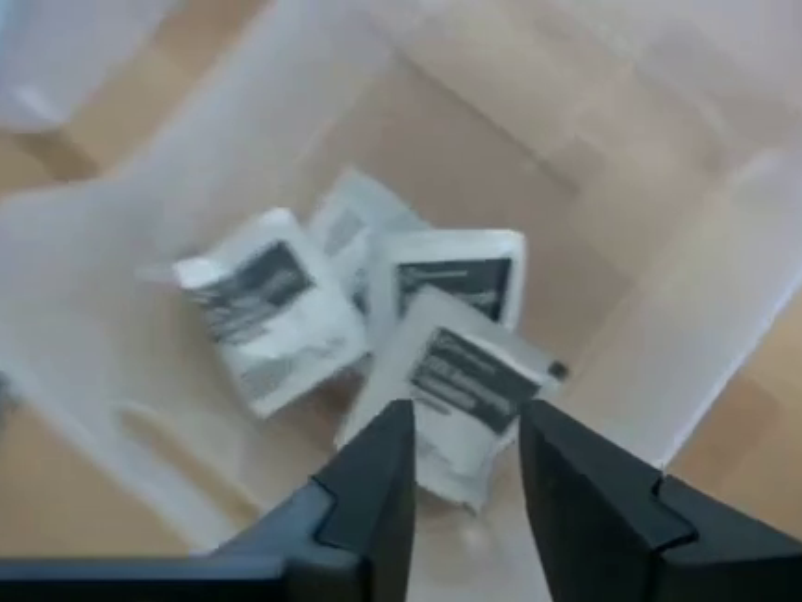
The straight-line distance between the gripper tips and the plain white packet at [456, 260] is 83 mm.
